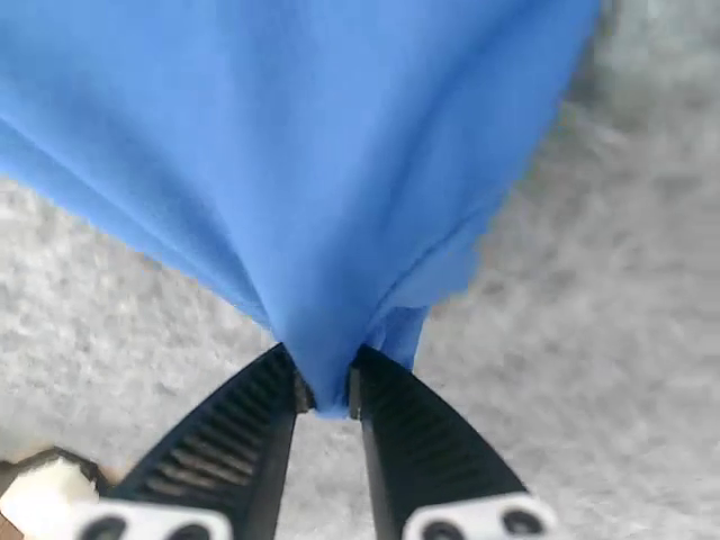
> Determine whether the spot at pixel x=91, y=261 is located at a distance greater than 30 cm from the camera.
No.
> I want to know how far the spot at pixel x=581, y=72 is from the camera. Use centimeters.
Approximately 9 cm.
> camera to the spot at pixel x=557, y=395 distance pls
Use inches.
Approximately 6 in.
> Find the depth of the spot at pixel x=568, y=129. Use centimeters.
Approximately 10 cm.
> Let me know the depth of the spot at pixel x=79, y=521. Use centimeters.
Approximately 7 cm.
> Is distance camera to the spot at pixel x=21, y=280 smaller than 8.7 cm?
No.
